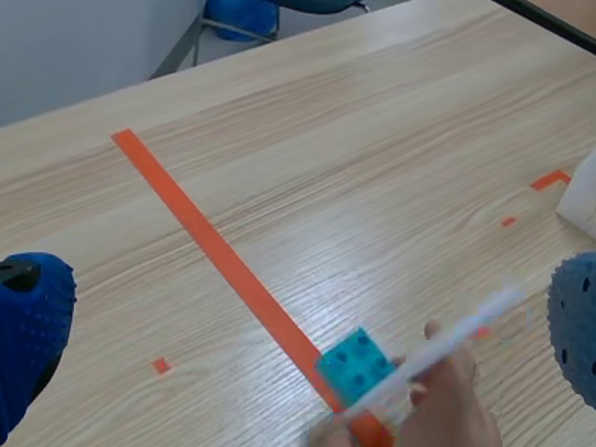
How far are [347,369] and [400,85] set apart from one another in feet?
1.300

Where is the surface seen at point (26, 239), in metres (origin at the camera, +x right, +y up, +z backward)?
(-0.207, -0.012, -0.440)

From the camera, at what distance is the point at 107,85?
151.6 centimetres

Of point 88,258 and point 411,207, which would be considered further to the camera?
point 411,207

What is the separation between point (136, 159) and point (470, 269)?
11.58 inches

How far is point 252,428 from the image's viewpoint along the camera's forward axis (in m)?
0.354

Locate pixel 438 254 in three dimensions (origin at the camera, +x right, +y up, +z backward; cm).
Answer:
(11.0, -2.5, -47.3)

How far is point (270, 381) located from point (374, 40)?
463mm

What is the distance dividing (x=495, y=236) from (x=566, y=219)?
0.072 meters

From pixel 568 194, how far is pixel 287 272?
0.249m

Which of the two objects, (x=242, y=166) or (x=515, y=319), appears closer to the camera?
(x=515, y=319)

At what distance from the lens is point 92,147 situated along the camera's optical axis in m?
0.524

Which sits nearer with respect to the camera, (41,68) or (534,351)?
(534,351)

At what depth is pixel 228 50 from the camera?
2046 mm

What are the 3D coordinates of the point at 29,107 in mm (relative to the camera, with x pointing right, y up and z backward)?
(-559, 240, -1214)

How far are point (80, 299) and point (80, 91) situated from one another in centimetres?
111.7

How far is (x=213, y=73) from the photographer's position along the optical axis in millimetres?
625

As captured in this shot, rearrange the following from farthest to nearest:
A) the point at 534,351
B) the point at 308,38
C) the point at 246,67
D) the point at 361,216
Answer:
the point at 308,38
the point at 246,67
the point at 361,216
the point at 534,351

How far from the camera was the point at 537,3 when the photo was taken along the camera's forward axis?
79.9 cm

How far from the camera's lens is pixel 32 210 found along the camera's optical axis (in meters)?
0.461

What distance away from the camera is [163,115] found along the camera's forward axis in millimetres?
564

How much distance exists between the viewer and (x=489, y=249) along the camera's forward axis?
48.1cm

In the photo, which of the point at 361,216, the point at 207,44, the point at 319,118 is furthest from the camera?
the point at 207,44
